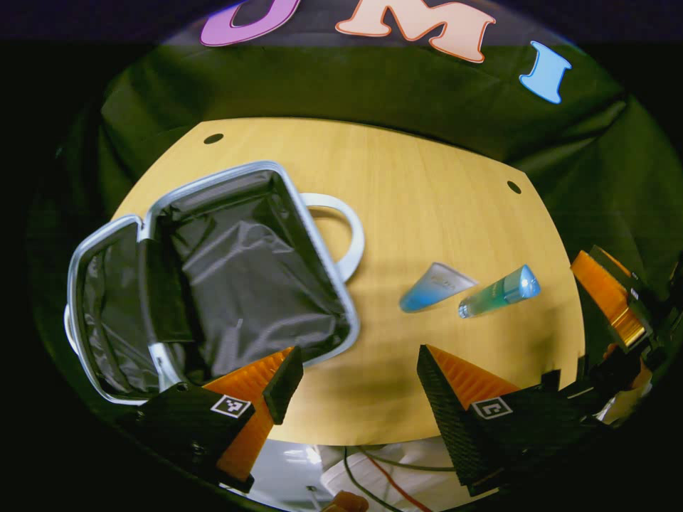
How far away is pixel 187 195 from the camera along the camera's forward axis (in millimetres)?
276

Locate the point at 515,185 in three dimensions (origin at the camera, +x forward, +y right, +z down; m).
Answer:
(0.507, 0.516, -0.249)

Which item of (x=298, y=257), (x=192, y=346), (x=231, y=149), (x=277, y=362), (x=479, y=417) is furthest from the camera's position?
(x=231, y=149)

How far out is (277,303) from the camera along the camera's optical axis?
0.881 ft

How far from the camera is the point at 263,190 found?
335 millimetres

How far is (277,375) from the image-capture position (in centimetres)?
10.1

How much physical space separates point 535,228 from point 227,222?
0.68 m

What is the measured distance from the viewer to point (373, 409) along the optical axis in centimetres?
22.3

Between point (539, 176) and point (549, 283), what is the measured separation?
1.512 ft

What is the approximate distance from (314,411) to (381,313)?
0.567 ft

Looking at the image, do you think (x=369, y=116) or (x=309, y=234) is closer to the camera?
(x=309, y=234)

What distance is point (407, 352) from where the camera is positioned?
26.6cm

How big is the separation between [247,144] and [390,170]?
0.34 metres

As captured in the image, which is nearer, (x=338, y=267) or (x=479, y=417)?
(x=479, y=417)

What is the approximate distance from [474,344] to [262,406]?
12.64 inches

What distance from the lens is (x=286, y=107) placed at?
18.18 inches

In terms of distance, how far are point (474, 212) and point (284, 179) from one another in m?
0.38

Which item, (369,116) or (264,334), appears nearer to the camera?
(264,334)

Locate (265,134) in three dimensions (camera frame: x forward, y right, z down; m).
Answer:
(0.463, -0.193, -0.338)

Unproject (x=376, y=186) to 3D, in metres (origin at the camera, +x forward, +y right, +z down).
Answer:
(0.408, 0.065, -0.149)

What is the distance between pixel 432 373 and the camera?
0.326 ft

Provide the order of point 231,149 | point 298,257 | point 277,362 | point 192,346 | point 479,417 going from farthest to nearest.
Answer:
1. point 231,149
2. point 298,257
3. point 192,346
4. point 277,362
5. point 479,417

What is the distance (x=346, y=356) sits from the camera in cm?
25.7
